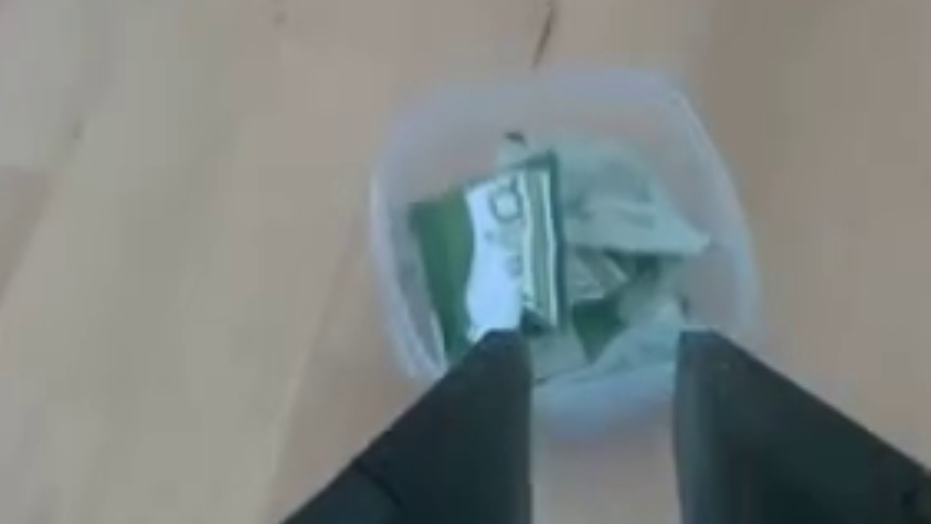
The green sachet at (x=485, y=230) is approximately 0.03 metres in width.
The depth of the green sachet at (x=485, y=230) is 0.26 metres.
